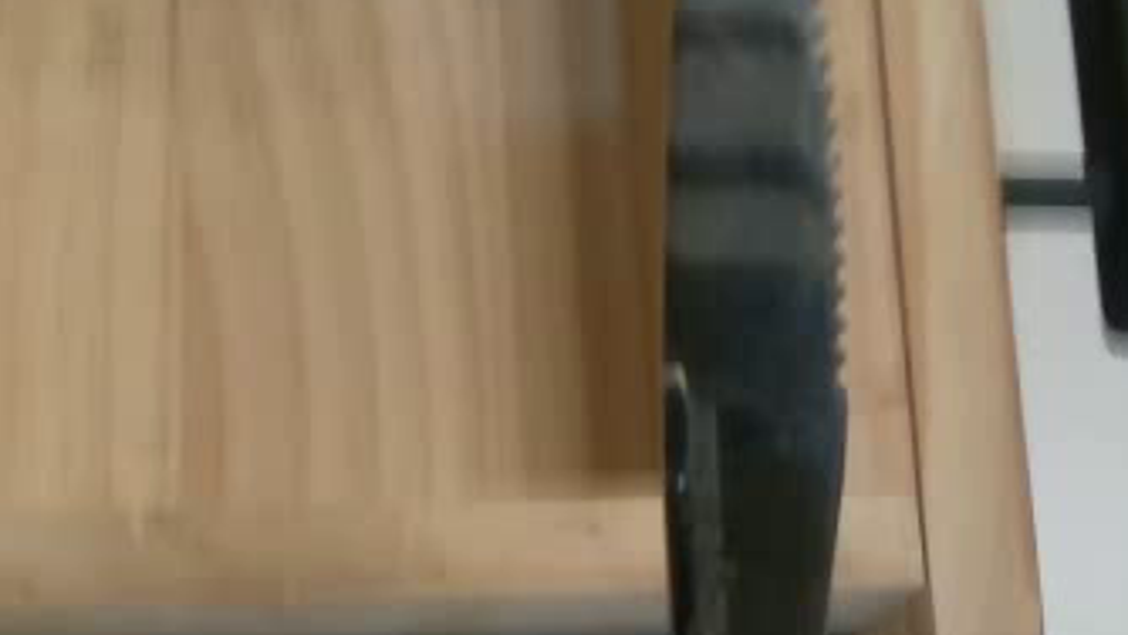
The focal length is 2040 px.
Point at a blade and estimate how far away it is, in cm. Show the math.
Location: (751, 231)
Endpoints: (667, 314), (839, 314)
Apparent span = 839 - 667 = 172 px
Actual span ≈ 1.4 cm
Depth = focal length × actual span / apparent span = 2040 × 1.4 / 172 = 16.6 cm
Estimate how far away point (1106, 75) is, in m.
0.383
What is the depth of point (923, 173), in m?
0.322
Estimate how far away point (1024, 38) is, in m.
0.414
